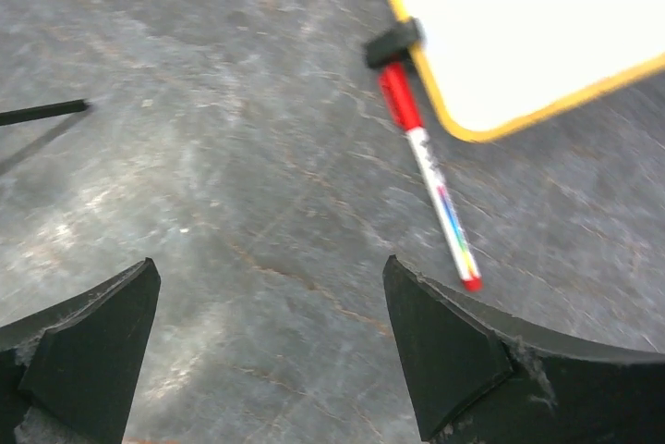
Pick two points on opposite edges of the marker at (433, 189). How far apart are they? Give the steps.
True span: about 14.1 cm
Edges: (387, 65), (471, 291)
Span in the image = sqrt((471 - 387)^2 + (291 - 65)^2) = 241 px
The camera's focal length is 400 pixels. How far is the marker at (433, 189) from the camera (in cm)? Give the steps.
Distance = focal length * true span / span in the image = 400 * 14.1 / 241 = 23.4 cm
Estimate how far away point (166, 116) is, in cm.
23.9
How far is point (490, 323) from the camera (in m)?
0.086
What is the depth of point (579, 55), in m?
0.190
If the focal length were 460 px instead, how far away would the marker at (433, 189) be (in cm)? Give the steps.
Distance = focal length * true span / span in the image = 460 * 14.1 / 241 = 26.9 cm
